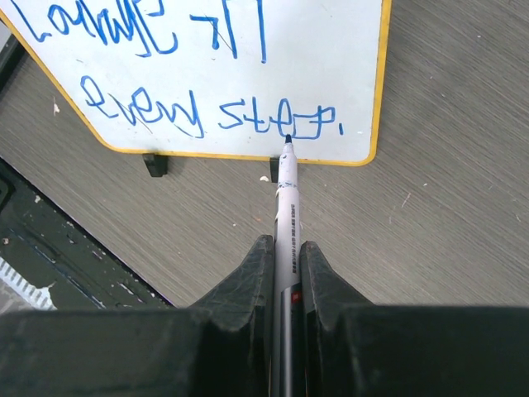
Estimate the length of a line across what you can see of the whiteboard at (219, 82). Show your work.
Actual size ≈ 28.0 cm
Edge pixels: (54, 82), (382, 82)
Size in pixels = 382 - 54 = 328 px
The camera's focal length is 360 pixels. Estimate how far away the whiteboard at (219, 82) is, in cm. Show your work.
Depth = focal length × actual size / size in pixels = 360 × 28.0 / 328 = 30.7 cm
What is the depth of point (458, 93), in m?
0.356
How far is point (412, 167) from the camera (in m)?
0.370
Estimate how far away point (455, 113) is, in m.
0.358
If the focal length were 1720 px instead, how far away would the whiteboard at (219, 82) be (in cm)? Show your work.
Depth = focal length × actual size / size in pixels = 1720 × 28.0 / 328 = 146.8 cm
